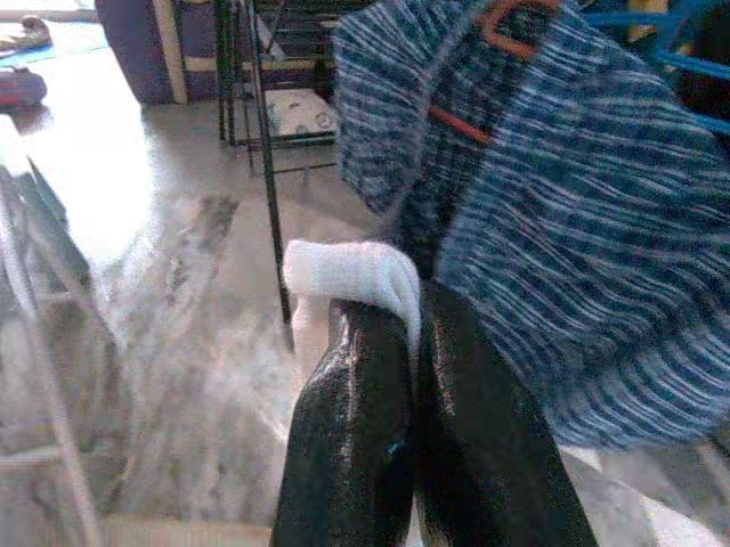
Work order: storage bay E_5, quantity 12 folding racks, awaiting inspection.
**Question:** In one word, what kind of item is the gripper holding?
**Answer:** Cloth

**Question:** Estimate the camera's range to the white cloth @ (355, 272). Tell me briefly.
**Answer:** Close to 77 millimetres.

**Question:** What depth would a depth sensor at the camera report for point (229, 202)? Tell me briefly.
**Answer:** I'd say 1124 millimetres.

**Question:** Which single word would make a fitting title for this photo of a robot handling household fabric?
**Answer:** Laundry

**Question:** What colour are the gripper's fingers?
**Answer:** The gripper's fingers are black.

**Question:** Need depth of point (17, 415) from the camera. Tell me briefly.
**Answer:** 769 millimetres or so.

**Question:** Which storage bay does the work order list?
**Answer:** The work order lists storage bay E_5.

